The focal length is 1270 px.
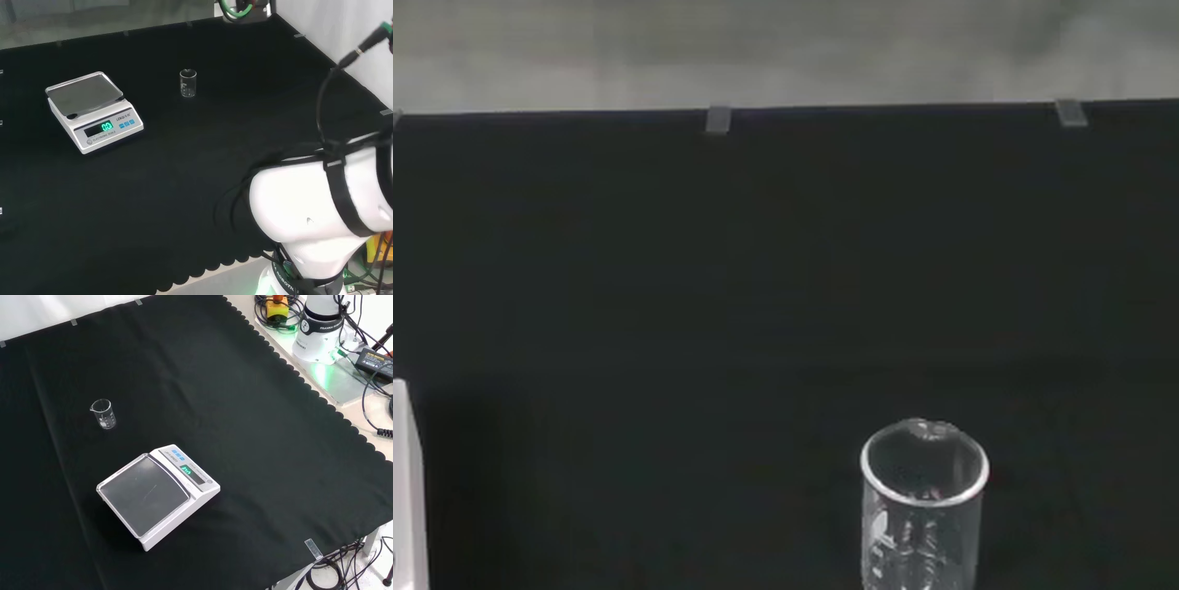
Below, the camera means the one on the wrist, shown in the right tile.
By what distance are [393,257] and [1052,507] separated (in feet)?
1.441

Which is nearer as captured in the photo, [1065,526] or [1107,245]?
[1065,526]

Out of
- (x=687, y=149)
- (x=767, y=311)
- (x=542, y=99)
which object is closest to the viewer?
(x=767, y=311)

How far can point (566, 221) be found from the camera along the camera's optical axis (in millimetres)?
844

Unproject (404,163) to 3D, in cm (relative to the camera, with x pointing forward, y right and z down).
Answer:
(91.1, -27.6, -9.5)

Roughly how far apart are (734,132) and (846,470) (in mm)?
368

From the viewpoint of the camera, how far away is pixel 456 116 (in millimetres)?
970

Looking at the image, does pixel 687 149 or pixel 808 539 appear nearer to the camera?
pixel 808 539

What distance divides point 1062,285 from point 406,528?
0.421 metres

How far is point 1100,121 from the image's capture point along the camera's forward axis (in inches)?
37.41

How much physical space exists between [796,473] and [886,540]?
0.097 m

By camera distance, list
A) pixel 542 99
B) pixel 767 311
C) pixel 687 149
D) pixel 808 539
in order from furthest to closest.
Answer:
pixel 542 99 > pixel 687 149 > pixel 767 311 > pixel 808 539

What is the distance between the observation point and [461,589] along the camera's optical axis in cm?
58.7

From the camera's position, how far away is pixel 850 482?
0.643 m

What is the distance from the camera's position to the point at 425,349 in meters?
0.733

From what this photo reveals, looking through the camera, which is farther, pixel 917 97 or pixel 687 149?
pixel 917 97

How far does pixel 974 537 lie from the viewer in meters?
0.566

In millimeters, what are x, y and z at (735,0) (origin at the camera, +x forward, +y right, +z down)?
(1073, -42, -251)

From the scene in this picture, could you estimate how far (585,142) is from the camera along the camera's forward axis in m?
0.935

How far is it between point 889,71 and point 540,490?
0.601 metres

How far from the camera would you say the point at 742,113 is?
97.0cm

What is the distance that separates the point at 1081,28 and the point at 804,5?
240 mm

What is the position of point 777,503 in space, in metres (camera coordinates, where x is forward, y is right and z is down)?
(0.632, -0.004, 0.102)
